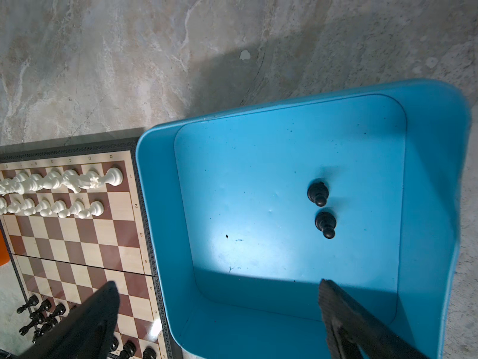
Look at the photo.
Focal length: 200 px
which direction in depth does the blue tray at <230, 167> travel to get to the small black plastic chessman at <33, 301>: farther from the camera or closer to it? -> farther
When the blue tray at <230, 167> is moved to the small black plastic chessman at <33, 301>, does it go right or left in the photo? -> left
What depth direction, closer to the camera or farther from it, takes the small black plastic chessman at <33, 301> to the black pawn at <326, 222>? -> closer
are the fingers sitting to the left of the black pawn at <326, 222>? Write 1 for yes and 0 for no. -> 1
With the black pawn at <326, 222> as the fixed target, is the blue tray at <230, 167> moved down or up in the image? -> down
